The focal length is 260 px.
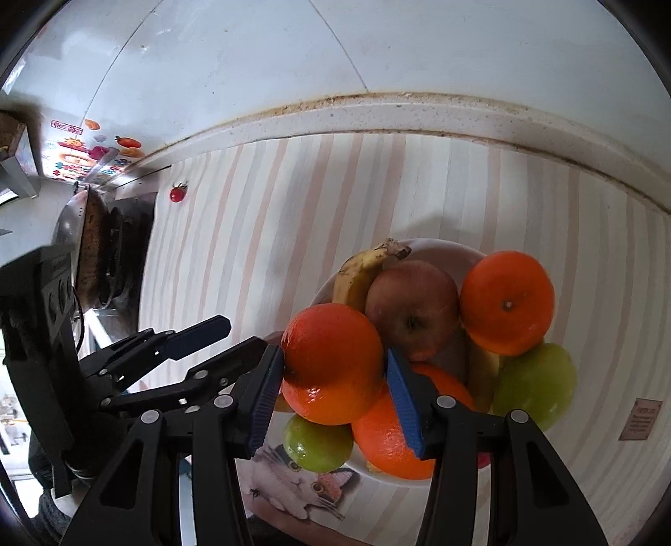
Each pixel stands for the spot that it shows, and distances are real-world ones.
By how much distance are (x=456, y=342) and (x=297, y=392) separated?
12.7cm

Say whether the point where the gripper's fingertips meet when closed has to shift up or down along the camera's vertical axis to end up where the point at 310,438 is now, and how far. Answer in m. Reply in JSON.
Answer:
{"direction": "down", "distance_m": 0.071}

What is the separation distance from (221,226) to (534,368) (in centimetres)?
36.2

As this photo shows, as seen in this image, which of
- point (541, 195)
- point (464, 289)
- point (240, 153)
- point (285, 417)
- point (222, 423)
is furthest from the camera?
point (240, 153)

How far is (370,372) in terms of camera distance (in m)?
0.11

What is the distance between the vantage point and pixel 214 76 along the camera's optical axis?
176mm

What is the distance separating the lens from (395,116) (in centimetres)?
20.2

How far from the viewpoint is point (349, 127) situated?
240 mm

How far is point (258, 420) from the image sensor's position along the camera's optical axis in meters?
0.07

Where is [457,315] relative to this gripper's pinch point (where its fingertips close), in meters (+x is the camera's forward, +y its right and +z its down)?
(0.013, 0.073, -0.019)

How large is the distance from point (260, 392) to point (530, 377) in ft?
0.47

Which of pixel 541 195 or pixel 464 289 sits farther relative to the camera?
pixel 541 195

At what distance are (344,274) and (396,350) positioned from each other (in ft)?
0.28

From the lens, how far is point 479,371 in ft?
0.51

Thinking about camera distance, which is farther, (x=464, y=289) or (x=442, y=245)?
(x=442, y=245)

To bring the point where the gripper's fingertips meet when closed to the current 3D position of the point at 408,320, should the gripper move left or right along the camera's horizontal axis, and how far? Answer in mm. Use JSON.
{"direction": "right", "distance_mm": 40}

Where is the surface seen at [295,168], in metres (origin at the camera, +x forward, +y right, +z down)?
(0.274, -0.043, -0.133)

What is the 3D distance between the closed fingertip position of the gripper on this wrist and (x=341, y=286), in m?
0.07

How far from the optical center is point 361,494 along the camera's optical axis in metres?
0.22

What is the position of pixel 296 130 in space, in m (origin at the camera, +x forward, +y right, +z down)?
(0.266, -0.044, -0.183)

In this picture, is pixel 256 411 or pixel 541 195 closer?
pixel 256 411

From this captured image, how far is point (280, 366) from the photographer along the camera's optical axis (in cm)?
11.1

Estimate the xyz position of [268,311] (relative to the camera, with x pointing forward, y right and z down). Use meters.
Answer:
(0.278, -0.071, 0.028)

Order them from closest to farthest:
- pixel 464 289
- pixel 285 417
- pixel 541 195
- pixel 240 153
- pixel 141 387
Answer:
pixel 464 289 < pixel 541 195 < pixel 285 417 < pixel 240 153 < pixel 141 387

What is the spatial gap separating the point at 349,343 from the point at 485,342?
84 millimetres

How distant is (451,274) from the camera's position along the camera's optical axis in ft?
0.59

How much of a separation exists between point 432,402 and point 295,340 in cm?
6.6
